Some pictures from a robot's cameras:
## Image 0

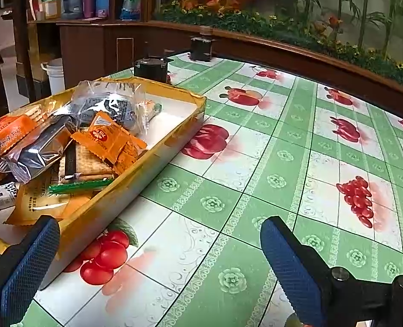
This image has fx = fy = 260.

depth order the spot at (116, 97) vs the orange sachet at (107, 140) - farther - The spot at (116, 97)
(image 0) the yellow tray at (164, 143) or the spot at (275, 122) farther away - The spot at (275, 122)
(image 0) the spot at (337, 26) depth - 108.5 centimetres
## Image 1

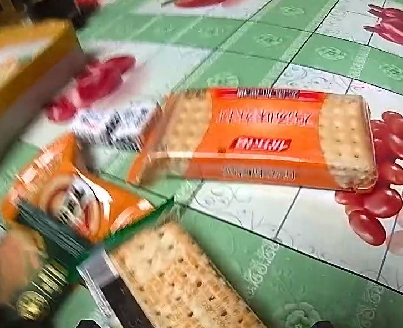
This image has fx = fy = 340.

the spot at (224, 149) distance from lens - 15.8 centimetres
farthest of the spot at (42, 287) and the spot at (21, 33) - The spot at (21, 33)
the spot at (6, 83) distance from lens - 21.4 centimetres
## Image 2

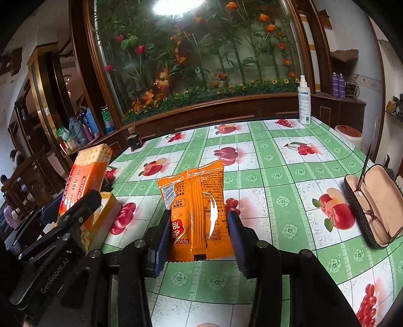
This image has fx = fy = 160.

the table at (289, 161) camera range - 30.4 centimetres
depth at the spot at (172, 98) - 121.5 centimetres
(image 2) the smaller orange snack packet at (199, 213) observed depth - 10.8 centimetres
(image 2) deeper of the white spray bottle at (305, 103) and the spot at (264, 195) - The white spray bottle at (305, 103)
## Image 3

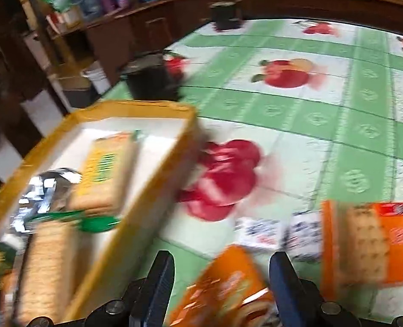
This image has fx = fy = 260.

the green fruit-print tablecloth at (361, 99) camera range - 24.8 centimetres
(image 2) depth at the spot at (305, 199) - 21.3 centimetres
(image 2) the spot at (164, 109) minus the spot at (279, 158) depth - 92.2 centimetres
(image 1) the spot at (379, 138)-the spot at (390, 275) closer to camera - The spot at (390, 275)
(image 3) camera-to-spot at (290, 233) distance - 15.4 centimetres
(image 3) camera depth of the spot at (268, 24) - 47.3 centimetres
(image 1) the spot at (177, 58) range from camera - 26.6 centimetres
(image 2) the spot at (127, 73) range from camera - 109.0 centimetres
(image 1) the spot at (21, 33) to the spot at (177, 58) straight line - 17.2 centimetres
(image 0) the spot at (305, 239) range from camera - 22.5 centimetres
